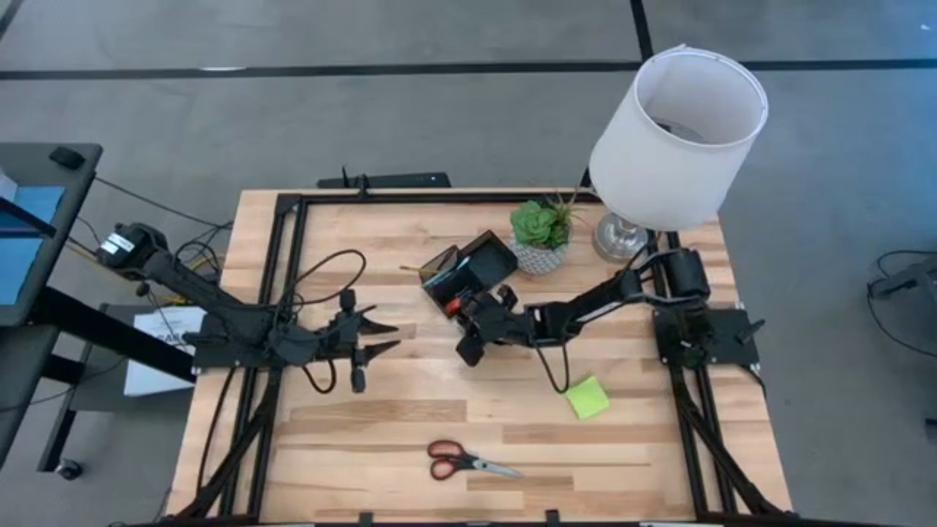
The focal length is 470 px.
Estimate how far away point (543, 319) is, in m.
0.87
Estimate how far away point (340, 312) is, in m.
0.79
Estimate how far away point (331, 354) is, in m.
0.82
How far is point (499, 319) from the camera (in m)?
0.84
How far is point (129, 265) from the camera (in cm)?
74.9
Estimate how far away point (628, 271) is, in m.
0.72
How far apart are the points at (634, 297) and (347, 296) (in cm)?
49.9
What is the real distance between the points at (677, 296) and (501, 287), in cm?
38.9
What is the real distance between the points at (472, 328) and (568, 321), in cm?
23.3
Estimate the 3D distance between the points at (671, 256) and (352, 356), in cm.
56.4
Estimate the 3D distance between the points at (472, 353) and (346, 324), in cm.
27.3
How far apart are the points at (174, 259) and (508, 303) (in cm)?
62.0
